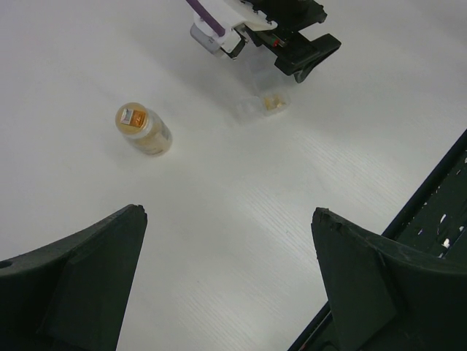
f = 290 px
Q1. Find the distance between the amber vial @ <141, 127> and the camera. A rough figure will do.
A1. about 32 cm

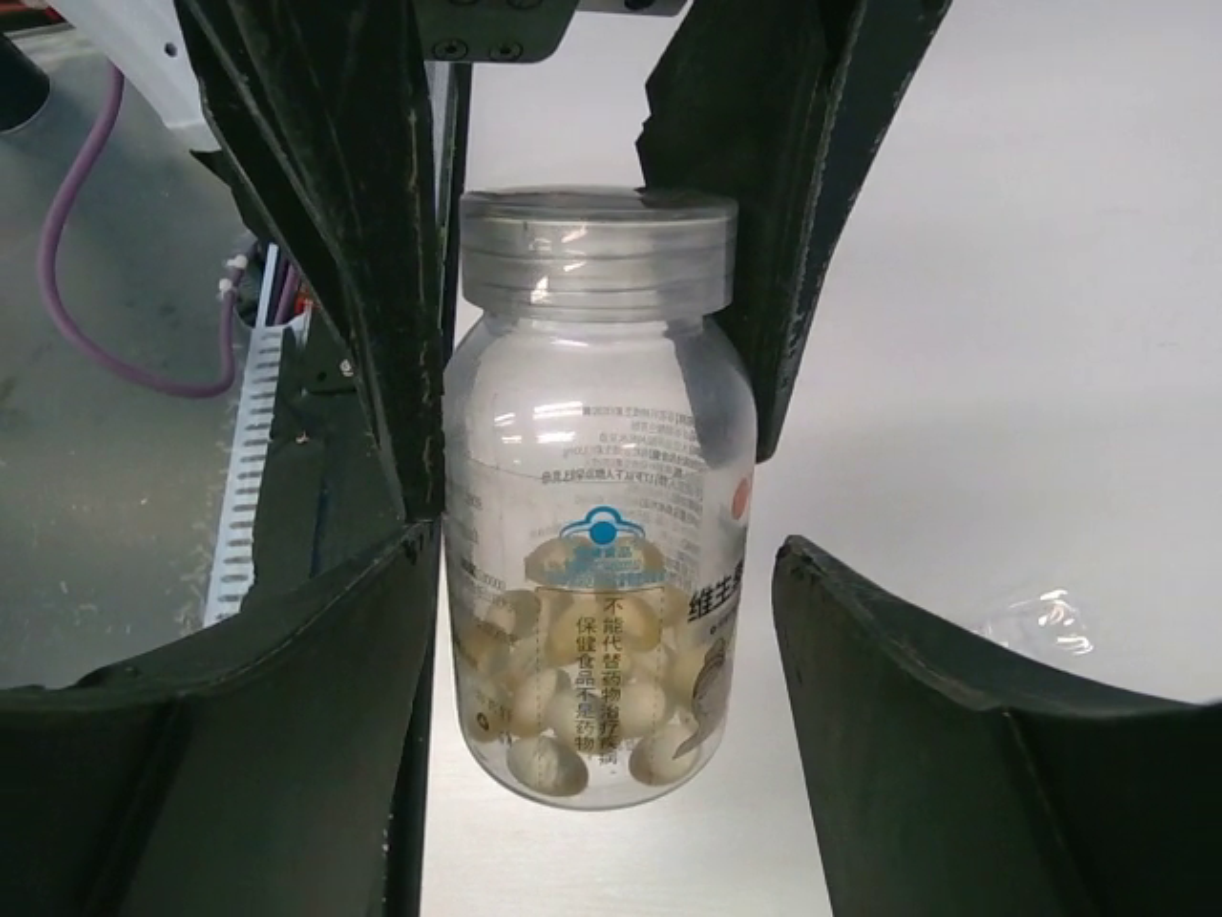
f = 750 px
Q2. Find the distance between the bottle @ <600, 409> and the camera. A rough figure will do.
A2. about 10 cm

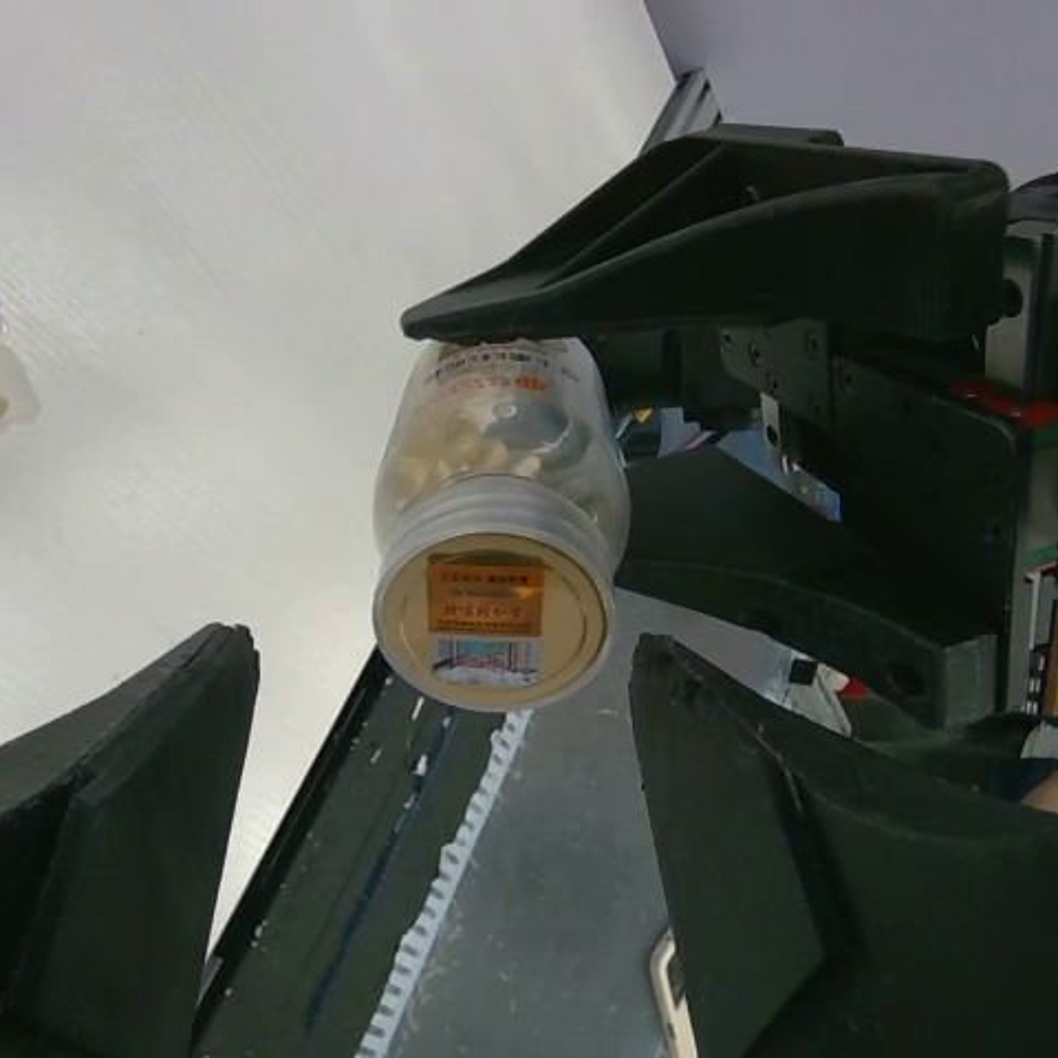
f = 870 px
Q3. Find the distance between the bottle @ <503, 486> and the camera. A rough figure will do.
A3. about 14 cm

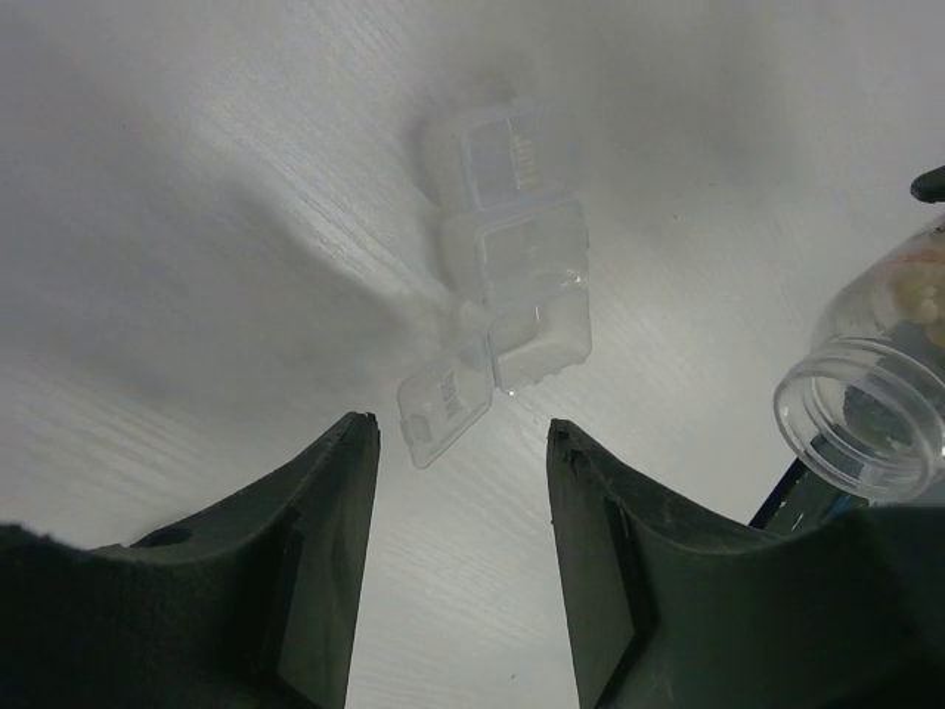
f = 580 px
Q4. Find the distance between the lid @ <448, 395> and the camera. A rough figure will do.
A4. about 20 cm

